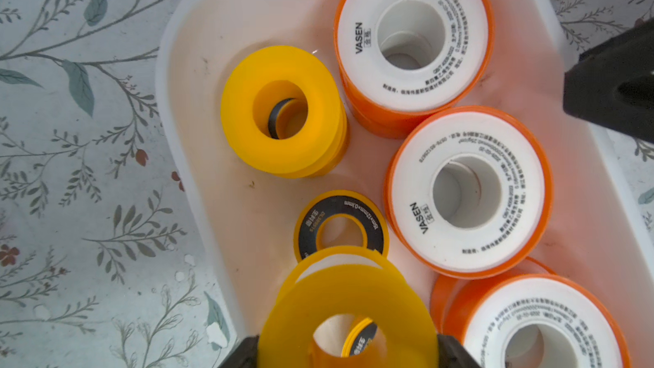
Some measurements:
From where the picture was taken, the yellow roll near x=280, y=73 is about 137 mm away.
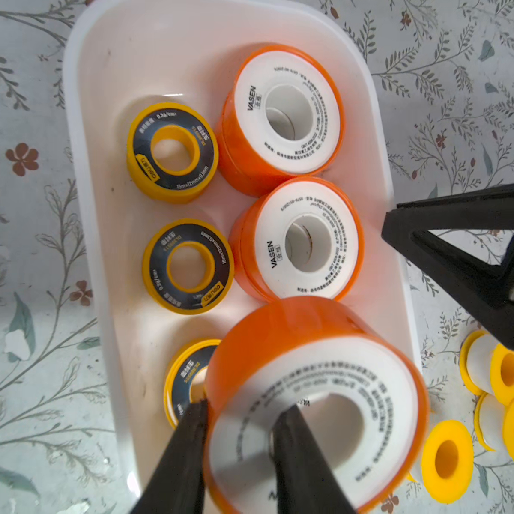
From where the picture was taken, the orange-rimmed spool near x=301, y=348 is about 72 mm away.
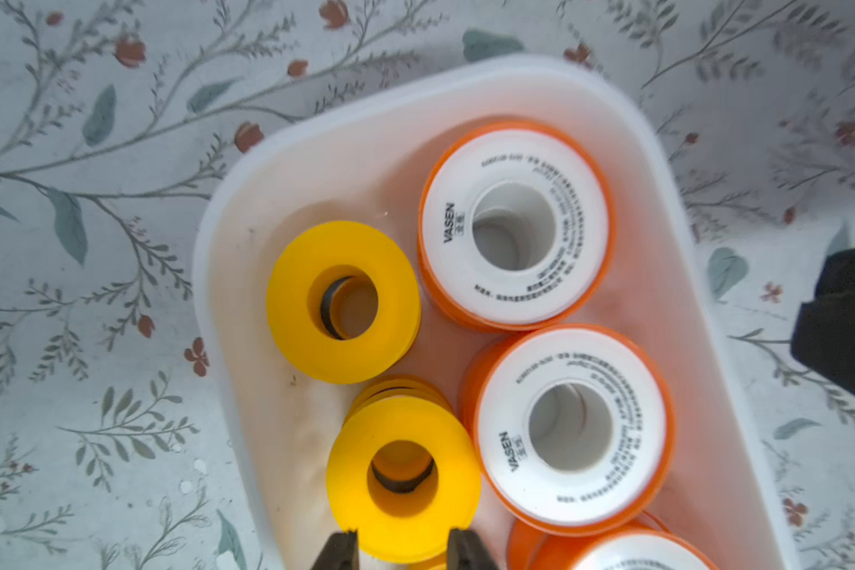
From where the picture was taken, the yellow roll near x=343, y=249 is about 139 mm away.
